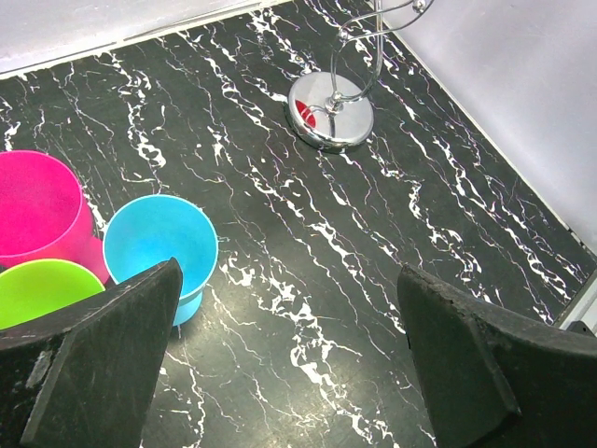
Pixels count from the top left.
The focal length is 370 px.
Query: Measured from the gripper's fingertips, which is closer: the green cup located at (40, 287) or the pink cup located at (47, 219)? Format: JSON
Result: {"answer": "green cup"}
Query: Suppose the gripper extends 7.1 centimetres forward. Do the fingertips end up beyond the point level with the blue cup located at (159, 228)? Format: JSON
Result: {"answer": false}
Query: Given that the pink cup located at (47, 219) won't move, must the blue cup located at (159, 228) go left or right to reach it? Format: JSON
Result: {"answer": "left"}
